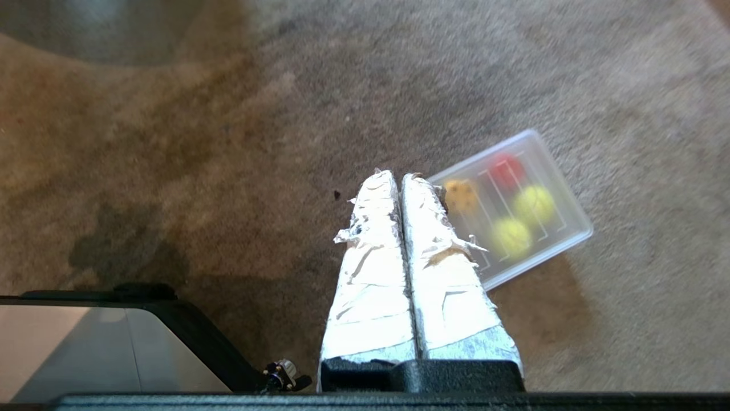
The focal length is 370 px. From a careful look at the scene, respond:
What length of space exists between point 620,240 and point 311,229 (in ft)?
1.705

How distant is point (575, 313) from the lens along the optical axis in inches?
23.62

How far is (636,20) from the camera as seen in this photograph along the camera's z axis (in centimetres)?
67.2

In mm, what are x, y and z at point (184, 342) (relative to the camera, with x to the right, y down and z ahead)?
(-178, 129, 353)

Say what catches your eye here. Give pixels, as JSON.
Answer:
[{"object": "clear box", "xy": [513, 208]}]

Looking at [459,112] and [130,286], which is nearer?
[130,286]

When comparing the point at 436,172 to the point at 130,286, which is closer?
the point at 130,286

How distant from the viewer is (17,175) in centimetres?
62.7

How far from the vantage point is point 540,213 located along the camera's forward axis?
0.561 m

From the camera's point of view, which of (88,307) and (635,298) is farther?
(635,298)

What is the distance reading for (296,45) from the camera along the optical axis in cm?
65.9

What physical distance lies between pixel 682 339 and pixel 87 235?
0.997m

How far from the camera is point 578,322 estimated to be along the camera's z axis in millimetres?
598

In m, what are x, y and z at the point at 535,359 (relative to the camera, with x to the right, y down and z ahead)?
(0.266, 0.243, 0.587)

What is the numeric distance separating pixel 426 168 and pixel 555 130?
0.239 meters

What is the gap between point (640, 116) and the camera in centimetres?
64.7

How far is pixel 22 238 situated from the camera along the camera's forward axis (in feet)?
2.008

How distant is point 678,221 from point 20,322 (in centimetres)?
90.9
